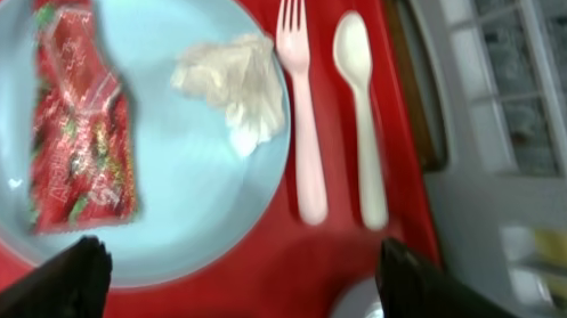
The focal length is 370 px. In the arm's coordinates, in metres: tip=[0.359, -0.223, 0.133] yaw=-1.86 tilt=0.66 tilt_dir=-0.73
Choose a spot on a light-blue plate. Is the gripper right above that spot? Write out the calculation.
Light-blue plate: at (205, 188)
Where the gripper would land: (170, 208)
Offset right in the image ≈ 0.022 m
Offset up in the image ≈ 0.012 m
Image right, in the arm's axes = (cos(yaw), sin(yaw)) = (cos(-1.86), sin(-1.86)) = (-0.285, -0.958)
Image up, in the arm's axes = (-sin(yaw), cos(yaw)) = (0.958, -0.285)
Move = offset right × image right + offset up × image up = 0.022 × (-0.285, -0.958) + 0.012 × (0.958, -0.285) = (0.005, -0.024) m
Goal = tip + move = (0.359, -0.223) + (0.005, -0.024) = (0.364, -0.247) m
Length of the move = √(0.005² + (-0.024)²) = 0.025 m
Lined up (within 0.02 m)? 0.025 ≥ 0.02, so no
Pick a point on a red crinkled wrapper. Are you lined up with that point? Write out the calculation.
Red crinkled wrapper: at (81, 169)
Where the gripper would land: (170, 208)
Offset right in the image ≈ -0.051 m
Offset up in the image ≈ 0.023 m
Image right, in the arm's axes = (cos(yaw), sin(yaw)) = (cos(-1.86), sin(-1.86)) = (-0.285, -0.958)
Image up, in the arm's axes = (-sin(yaw), cos(yaw)) = (0.958, -0.285)
Move = offset right × image right + offset up × image up = -0.051 × (-0.285, -0.958) + 0.023 × (0.958, -0.285) = (0.037, 0.042) m
Goal = tip + move = (0.359, -0.223) + (0.037, 0.042) = (0.396, -0.181) m
Length of the move = √(0.037² + 0.042²) = 0.056 m
Lined up (within 0.02 m)? 0.056 ≥ 0.02, so no
